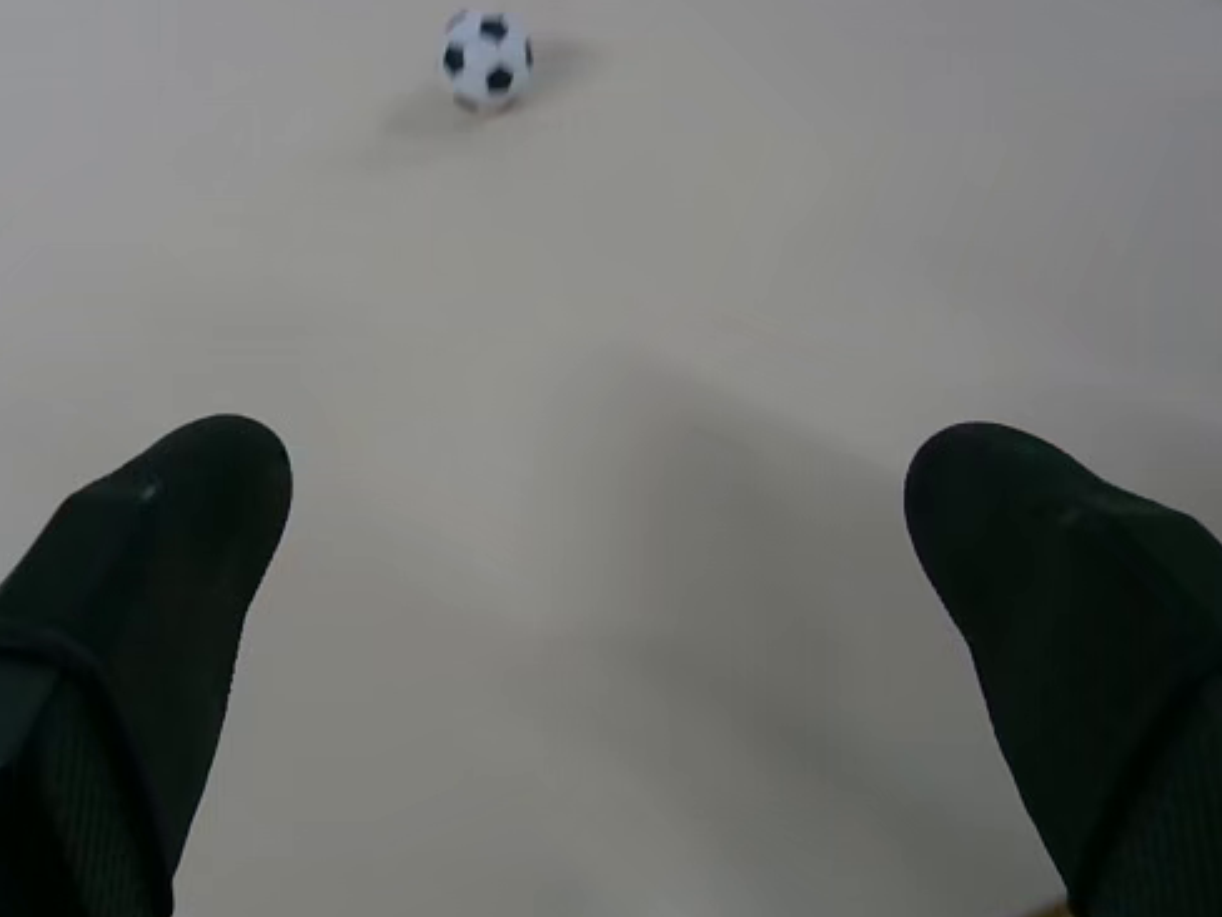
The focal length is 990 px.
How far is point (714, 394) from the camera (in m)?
0.166
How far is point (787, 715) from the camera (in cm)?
11.0
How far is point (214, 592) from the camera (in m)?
0.082
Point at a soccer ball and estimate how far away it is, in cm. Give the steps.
Location: (484, 61)
Endpoints: (441, 61), (532, 61)
Size in pixels = 532 - 441 = 91 px
Actual size ≈ 2.4 cm
Distance = focal length * actual size / size in pixels = 990 * 2.4 / 91 = 26.1 cm
